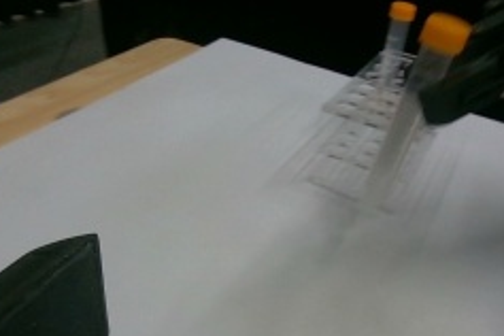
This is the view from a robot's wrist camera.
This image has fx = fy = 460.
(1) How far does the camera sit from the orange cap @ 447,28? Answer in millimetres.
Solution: Approximately 212 millimetres
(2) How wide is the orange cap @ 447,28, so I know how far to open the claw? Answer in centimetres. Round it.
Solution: Approximately 2 centimetres
